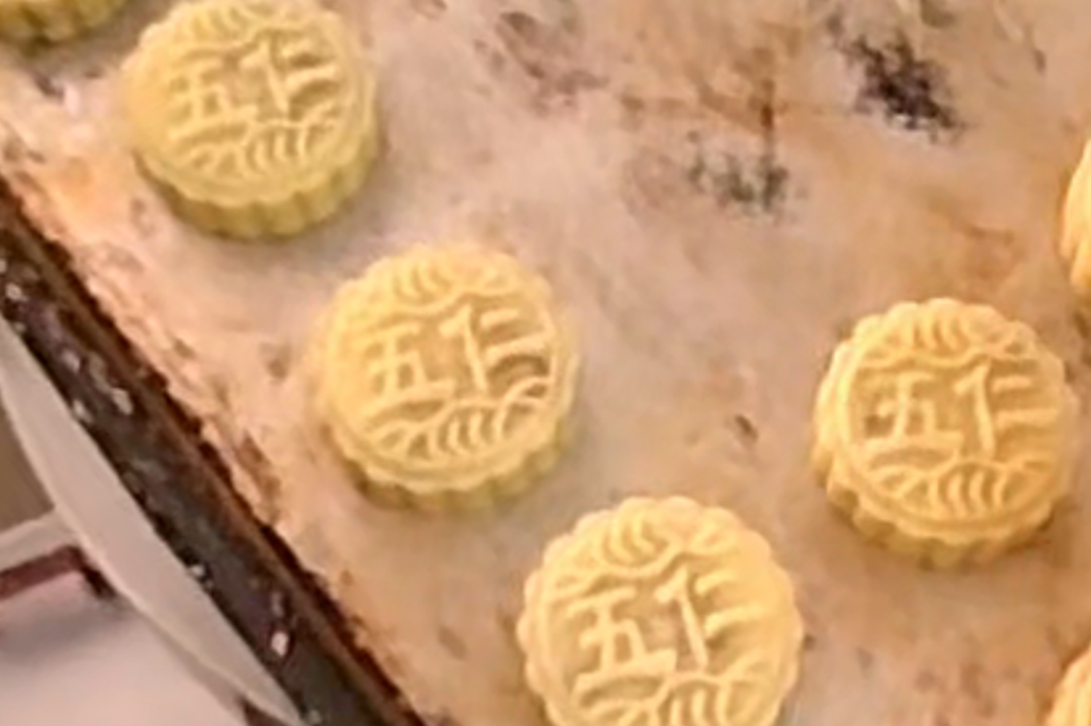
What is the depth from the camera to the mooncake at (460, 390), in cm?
50.5
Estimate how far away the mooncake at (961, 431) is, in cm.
50.7
